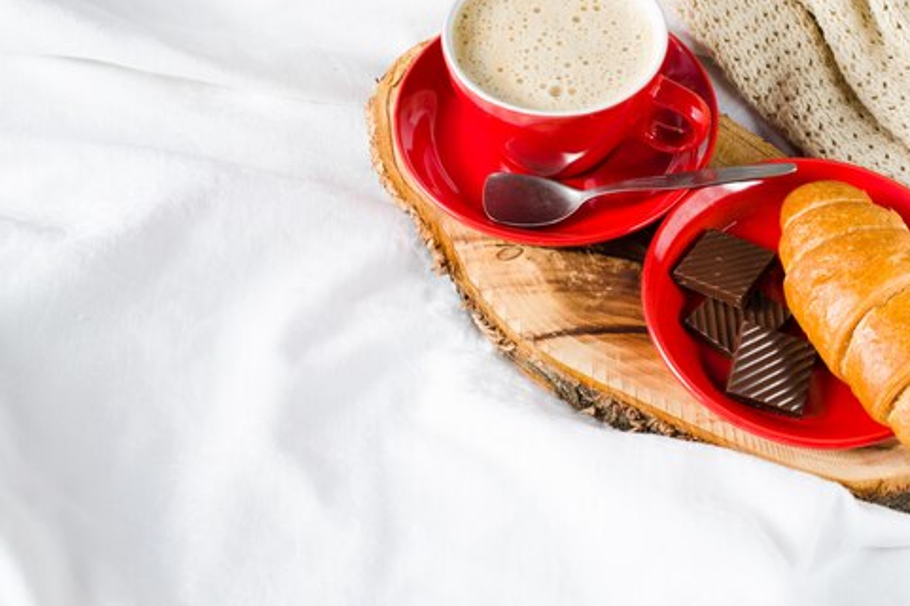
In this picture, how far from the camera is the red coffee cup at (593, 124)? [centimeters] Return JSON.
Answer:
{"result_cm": 71.3}
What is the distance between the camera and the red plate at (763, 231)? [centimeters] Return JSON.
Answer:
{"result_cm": 77.5}
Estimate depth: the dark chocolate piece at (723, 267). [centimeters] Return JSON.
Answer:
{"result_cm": 72.8}
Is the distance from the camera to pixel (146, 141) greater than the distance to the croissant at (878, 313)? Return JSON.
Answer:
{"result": true}
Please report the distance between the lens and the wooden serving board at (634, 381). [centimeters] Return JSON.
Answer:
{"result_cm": 71.6}
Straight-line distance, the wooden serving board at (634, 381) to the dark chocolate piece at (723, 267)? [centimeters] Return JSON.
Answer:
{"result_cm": 6.4}
